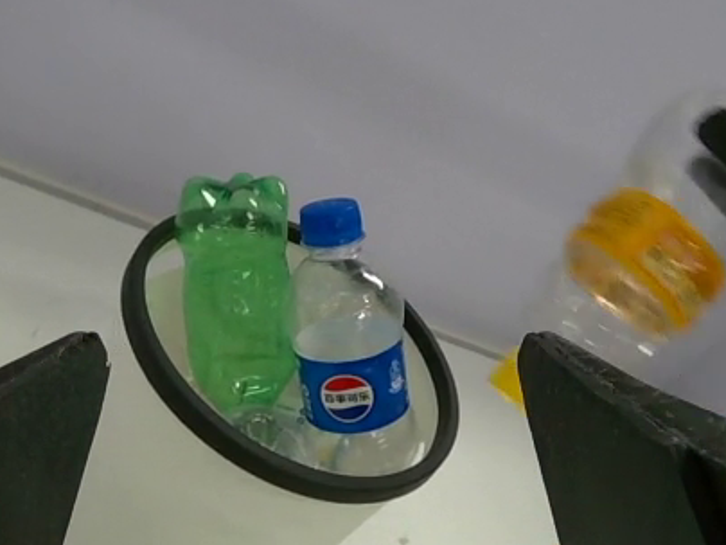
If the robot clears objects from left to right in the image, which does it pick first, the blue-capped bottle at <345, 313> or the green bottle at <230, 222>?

The green bottle.

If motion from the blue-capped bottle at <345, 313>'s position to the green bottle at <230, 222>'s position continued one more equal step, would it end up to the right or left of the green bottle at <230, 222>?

Left.

